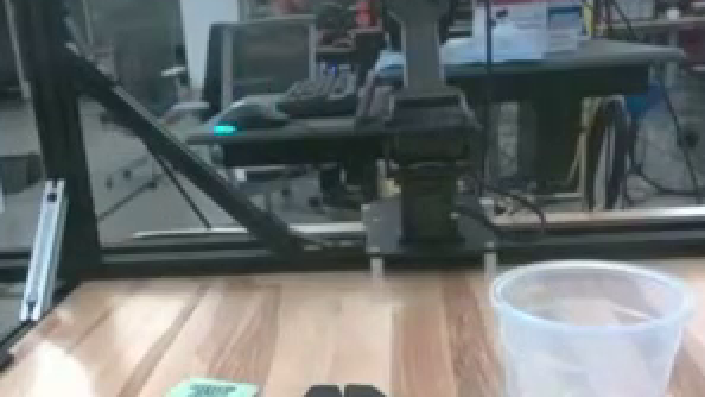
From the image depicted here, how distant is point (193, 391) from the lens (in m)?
0.530

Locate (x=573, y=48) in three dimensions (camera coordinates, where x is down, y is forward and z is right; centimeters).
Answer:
(-24.3, 136.2, 36.1)

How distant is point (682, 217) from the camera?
0.824 metres

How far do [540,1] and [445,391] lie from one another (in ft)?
3.476

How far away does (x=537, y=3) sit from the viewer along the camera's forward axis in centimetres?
142.1

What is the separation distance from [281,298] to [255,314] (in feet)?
0.140

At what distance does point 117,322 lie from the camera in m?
0.667

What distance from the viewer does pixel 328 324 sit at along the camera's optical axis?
0.637 m

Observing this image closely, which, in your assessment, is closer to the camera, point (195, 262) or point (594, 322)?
point (594, 322)

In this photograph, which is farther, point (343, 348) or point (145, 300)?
point (145, 300)

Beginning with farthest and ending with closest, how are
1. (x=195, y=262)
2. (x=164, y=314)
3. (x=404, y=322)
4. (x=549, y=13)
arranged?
(x=549, y=13), (x=195, y=262), (x=164, y=314), (x=404, y=322)

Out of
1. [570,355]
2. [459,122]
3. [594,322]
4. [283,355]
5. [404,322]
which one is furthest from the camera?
[459,122]

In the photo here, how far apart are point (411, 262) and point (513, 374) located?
12.60 inches

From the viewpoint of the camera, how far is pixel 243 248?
31.87 inches

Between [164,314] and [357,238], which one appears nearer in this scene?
[164,314]

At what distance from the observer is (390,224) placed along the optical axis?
795mm

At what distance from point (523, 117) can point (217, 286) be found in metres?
0.863

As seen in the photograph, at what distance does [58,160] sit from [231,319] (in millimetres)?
255

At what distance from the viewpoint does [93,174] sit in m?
0.863

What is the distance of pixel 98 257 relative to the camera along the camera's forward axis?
0.796 metres

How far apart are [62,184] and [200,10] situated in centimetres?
337.8

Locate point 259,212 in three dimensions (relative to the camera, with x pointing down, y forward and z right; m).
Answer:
(0.015, 0.784, -0.096)

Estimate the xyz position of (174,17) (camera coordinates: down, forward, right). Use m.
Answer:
(-0.907, 3.952, -0.911)
